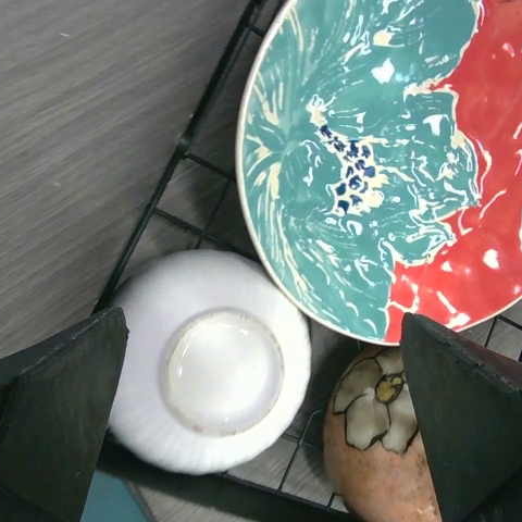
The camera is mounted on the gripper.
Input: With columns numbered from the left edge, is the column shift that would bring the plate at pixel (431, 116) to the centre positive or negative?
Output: Negative.
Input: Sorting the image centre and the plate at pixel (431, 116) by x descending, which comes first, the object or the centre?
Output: The object.
